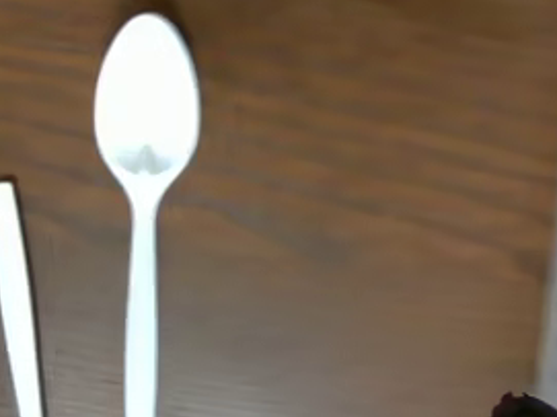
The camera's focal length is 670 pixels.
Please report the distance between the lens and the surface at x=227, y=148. around 25.0 centimeters
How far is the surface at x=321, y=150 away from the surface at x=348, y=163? around 1.1 centimeters
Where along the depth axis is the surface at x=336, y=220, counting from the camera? around 25.7 centimeters
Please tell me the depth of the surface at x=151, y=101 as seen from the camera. around 23.9 centimeters
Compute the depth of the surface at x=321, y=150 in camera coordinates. around 25.4 centimeters
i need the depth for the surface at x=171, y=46 around 23.6 centimeters
